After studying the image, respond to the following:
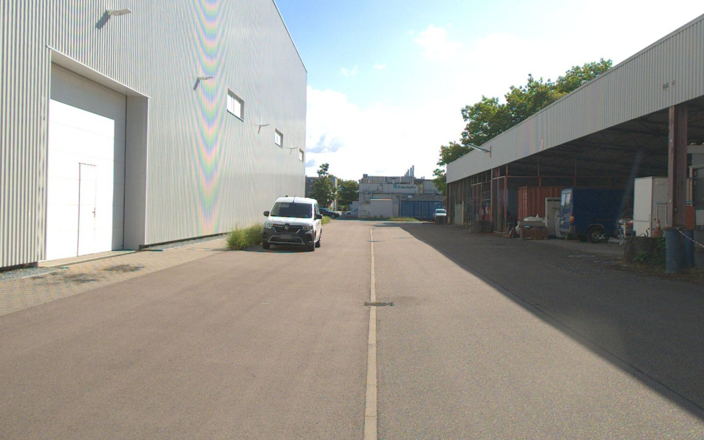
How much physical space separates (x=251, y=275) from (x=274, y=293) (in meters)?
2.92

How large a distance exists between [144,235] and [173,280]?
7736 millimetres

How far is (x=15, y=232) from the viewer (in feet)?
44.4

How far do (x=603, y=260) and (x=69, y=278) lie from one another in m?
13.8

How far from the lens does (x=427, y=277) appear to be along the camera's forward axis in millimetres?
15970

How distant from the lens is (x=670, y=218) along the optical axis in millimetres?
17312

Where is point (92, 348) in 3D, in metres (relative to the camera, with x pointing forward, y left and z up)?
(7.41, 2.69, -1.27)

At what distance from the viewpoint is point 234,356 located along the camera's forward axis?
7.34 metres

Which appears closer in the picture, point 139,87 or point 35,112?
point 35,112

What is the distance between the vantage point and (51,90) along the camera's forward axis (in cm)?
1619

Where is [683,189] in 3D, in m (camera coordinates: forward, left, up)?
(21.05, -10.23, 0.88)

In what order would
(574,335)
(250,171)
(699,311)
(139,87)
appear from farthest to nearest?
(250,171) > (139,87) > (699,311) > (574,335)

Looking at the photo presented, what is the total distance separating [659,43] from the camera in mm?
17960

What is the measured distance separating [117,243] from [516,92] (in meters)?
65.1

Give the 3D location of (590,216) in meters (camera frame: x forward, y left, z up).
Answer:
(29.66, -10.30, 0.15)

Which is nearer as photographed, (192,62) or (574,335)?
(574,335)

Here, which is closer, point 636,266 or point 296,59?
point 636,266

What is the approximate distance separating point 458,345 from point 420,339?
513 mm

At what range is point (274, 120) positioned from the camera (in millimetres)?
48151

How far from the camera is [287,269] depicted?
692 inches

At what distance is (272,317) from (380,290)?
4.20m

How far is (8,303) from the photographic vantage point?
33.6 ft

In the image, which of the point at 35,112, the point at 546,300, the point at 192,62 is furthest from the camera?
the point at 192,62
